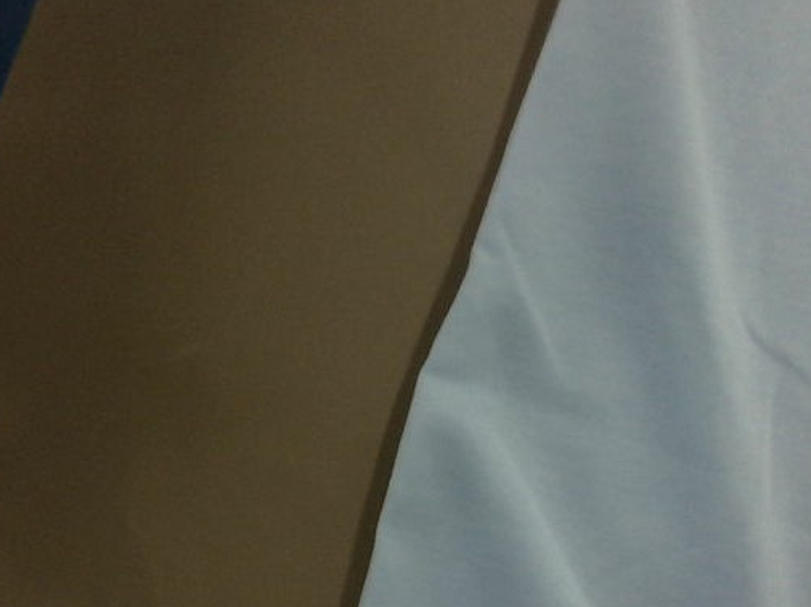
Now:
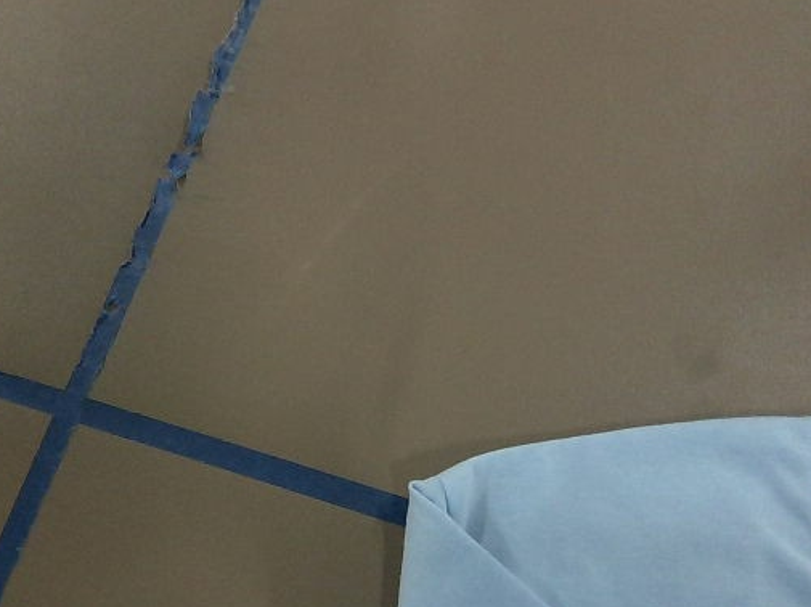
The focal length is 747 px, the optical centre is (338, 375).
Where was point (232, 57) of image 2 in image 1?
out of view
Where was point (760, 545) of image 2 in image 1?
out of view
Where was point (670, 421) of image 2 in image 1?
out of view
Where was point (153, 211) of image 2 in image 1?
out of view
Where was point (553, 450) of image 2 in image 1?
out of view
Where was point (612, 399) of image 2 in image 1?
out of view
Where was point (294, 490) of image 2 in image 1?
out of view
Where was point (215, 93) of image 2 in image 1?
out of view
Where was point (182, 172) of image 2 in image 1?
out of view
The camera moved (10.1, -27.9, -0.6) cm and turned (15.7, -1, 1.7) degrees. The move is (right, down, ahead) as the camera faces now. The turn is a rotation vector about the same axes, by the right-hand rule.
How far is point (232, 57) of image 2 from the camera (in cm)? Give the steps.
In image 1: out of view, so can't triangulate
Depth by eye ~ 32.7 cm
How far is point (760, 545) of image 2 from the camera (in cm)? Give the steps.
In image 1: out of view, so can't triangulate
Depth by eye ~ 25.8 cm
